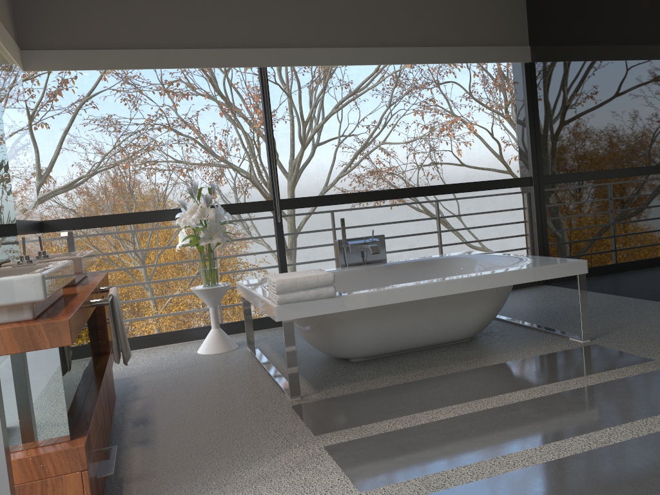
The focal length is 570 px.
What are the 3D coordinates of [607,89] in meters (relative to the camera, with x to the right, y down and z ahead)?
(2.27, -1.25, 4.67)

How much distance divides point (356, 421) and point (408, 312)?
0.97 metres

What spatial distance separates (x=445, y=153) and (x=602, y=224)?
254 centimetres

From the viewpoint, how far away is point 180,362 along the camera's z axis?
3.98 m

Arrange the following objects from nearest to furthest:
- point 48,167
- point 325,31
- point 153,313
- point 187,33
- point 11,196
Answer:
1. point 11,196
2. point 187,33
3. point 325,31
4. point 48,167
5. point 153,313

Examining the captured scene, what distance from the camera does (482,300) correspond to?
3542mm

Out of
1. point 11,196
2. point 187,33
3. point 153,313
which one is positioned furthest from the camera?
point 153,313

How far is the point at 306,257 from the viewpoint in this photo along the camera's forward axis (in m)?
6.32

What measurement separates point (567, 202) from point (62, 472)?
4.73 meters

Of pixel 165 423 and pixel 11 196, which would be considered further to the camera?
pixel 11 196

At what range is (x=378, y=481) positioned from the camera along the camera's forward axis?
2.00 meters

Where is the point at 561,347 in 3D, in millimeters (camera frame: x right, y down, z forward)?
(1395, 636, 3452)

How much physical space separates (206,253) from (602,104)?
344 cm

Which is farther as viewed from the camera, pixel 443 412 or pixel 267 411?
pixel 267 411

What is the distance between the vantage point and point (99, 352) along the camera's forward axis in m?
3.01

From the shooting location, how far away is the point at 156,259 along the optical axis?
36802mm

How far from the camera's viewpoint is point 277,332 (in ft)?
15.3

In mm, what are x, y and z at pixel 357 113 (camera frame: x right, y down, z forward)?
(329, -1543, 6856)

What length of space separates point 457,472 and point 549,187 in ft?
13.3

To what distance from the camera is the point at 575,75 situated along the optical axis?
4988 millimetres

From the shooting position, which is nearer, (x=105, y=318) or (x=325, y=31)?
(x=105, y=318)

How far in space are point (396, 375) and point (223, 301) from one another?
33.6 m

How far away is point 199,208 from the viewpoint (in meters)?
4.09
